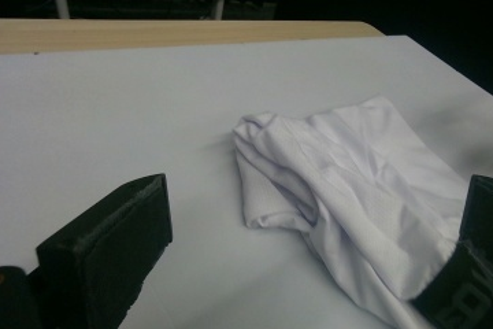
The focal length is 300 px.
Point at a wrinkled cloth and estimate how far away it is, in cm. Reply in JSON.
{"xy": [348, 183], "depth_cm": 20.0}
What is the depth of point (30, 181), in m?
0.169
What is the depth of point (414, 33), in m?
0.707
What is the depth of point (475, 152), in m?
0.356
